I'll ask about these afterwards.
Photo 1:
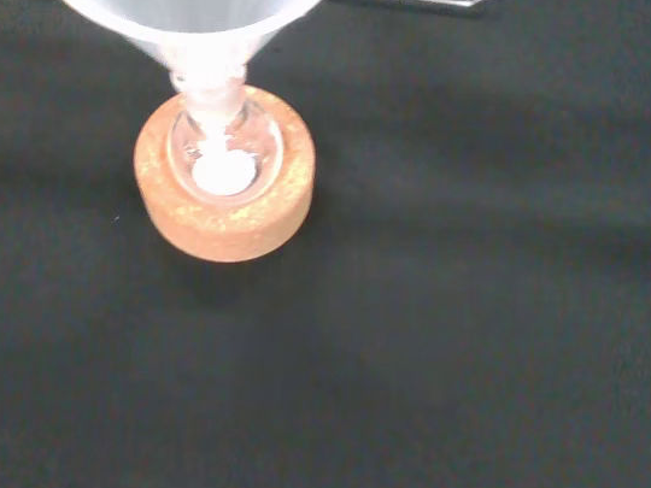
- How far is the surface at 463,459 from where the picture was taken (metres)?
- 0.302m
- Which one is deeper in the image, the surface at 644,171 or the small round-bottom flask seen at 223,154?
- the surface at 644,171
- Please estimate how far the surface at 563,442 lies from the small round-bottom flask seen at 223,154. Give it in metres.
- 0.184m
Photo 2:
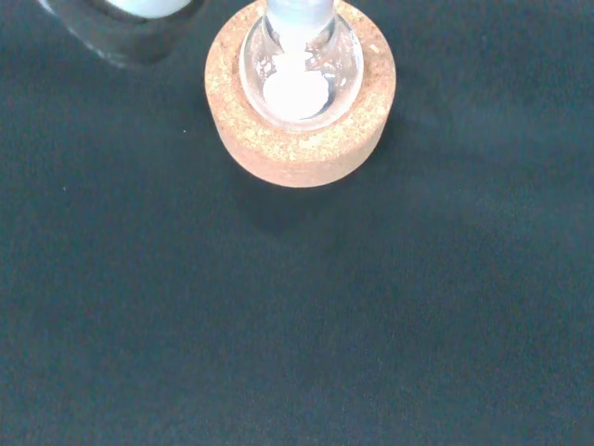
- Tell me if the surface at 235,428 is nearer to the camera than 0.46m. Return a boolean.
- true
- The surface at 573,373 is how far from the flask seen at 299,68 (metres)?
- 0.162m
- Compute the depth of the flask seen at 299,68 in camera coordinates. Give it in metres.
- 0.216m
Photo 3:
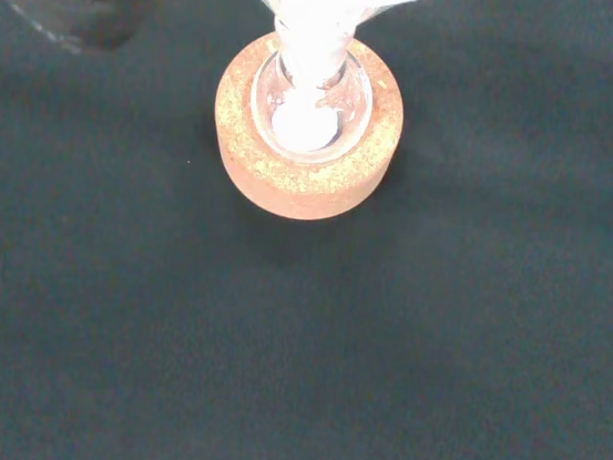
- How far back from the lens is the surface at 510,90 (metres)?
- 0.322m
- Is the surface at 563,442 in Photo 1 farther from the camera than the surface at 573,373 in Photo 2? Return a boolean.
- true
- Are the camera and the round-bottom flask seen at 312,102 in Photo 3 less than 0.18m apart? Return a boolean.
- false
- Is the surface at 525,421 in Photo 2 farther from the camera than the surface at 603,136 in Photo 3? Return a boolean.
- false
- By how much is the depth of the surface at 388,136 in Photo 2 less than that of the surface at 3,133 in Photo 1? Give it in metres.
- 0.096m
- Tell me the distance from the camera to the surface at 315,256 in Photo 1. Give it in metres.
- 0.335m
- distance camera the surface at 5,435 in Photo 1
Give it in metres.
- 0.293m
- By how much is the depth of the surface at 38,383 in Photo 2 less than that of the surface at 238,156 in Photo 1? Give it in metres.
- 0.084m
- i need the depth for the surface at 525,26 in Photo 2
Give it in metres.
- 0.271m
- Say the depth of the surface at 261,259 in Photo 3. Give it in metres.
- 0.288m
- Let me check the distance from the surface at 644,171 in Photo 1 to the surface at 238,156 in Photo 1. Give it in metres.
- 0.200m
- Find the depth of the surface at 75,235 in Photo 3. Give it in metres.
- 0.286m
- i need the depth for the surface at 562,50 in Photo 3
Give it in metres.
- 0.331m
